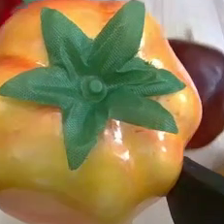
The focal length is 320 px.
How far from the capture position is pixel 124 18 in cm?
8.8

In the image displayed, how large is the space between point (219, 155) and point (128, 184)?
20.4 centimetres

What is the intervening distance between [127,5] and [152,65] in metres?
0.018

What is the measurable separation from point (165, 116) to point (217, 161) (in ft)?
0.655

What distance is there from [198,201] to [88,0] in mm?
66

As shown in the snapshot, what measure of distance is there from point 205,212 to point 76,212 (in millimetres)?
34

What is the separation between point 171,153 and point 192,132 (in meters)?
0.014

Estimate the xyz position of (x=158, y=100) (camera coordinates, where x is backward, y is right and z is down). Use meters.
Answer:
(-0.090, 0.012, -0.003)

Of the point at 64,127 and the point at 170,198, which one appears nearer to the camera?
the point at 64,127

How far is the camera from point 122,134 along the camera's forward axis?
0.271ft

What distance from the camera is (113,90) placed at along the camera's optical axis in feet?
0.278

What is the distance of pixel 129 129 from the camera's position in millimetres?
83

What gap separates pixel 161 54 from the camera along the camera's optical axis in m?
0.095

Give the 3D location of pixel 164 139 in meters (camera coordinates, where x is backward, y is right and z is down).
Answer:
(-0.088, 0.013, 0.007)

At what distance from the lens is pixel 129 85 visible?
0.087 metres

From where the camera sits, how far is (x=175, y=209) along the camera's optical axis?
102 millimetres

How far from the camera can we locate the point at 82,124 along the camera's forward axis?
0.261ft

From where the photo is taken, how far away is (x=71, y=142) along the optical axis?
78 millimetres

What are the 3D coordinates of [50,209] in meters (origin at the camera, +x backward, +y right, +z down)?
(-0.085, -0.017, 0.027)

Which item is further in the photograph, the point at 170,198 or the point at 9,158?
the point at 170,198
